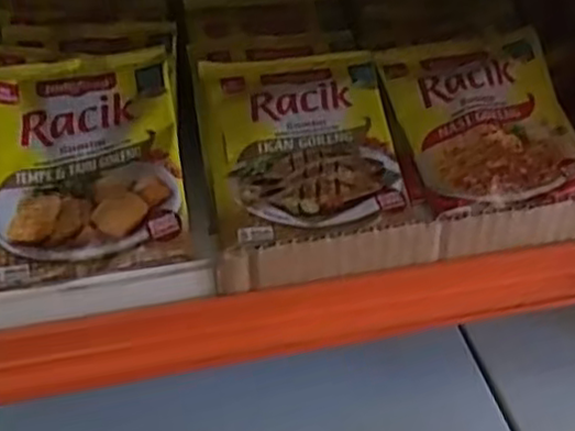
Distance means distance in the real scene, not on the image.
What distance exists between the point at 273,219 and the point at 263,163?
0.111 ft

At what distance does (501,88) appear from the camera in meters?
0.414

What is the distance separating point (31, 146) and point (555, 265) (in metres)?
0.276

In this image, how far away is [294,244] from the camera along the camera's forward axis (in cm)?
33.2

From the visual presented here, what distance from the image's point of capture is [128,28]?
1.452 ft

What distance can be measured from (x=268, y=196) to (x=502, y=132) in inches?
5.34

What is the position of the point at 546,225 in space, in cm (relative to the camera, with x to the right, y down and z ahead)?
(13.0, 0.5, 36.0)

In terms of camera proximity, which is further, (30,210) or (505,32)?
(505,32)

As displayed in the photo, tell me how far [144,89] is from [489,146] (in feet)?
0.618

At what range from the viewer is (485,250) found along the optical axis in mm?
360

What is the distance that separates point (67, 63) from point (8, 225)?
0.101 m

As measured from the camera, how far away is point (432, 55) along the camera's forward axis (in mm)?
434

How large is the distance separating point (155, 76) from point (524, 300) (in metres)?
0.229

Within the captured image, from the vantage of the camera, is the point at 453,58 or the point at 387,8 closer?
the point at 453,58

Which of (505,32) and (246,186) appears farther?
(505,32)

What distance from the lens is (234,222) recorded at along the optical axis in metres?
0.365

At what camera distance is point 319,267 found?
341mm

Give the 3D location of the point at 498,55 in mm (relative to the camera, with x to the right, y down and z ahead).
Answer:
(126, -95, 428)

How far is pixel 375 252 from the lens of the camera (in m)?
0.344

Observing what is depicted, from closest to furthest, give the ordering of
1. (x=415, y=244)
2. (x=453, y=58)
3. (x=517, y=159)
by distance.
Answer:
(x=415, y=244)
(x=517, y=159)
(x=453, y=58)

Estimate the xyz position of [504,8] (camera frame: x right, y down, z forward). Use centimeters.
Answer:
(14.4, -13.8, 47.8)

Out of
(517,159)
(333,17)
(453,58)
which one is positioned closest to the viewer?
(517,159)

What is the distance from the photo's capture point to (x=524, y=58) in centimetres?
42.3
